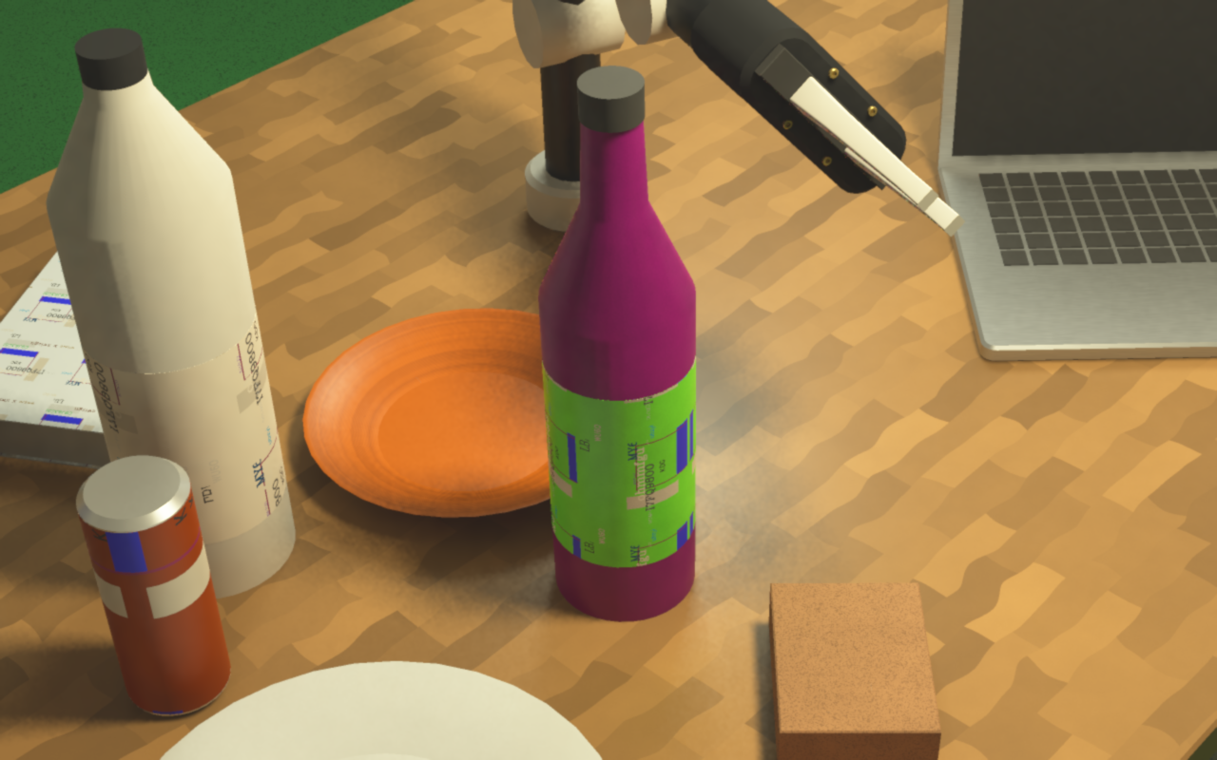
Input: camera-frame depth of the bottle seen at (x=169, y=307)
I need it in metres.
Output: 0.885
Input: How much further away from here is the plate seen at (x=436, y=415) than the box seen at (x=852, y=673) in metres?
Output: 0.207
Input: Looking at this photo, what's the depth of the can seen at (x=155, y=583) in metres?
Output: 0.877
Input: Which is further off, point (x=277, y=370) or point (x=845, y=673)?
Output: point (x=277, y=370)
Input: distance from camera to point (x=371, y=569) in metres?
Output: 1.017
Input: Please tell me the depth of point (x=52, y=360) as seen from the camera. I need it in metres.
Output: 1.125
